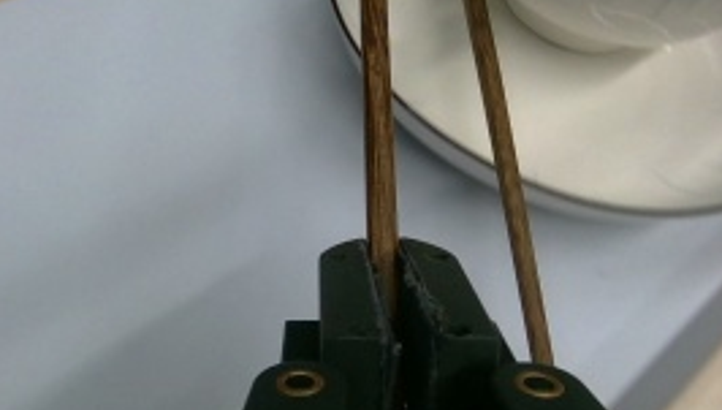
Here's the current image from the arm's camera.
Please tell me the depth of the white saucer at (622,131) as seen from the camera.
Approx. 22.0 cm.
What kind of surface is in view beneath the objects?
A smooth, pale bluish-grey surface.
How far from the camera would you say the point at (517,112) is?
Approx. 21.7 cm.
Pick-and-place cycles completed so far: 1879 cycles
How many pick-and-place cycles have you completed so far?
I have completed 1879 pick-and-place cycles so far.
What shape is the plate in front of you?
The plate is round.
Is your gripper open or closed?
Nearly closed, around a thin stick.
